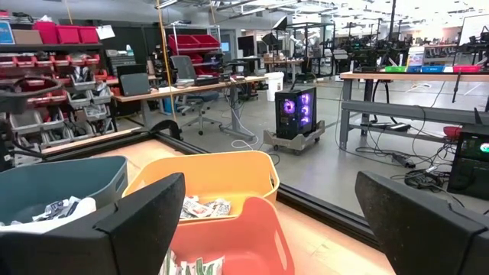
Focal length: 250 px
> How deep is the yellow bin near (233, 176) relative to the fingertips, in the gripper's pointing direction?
approx. 0.30 m
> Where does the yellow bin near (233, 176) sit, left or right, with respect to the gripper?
left
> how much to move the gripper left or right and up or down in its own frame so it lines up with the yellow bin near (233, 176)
0.03 m left; 0.16 m down
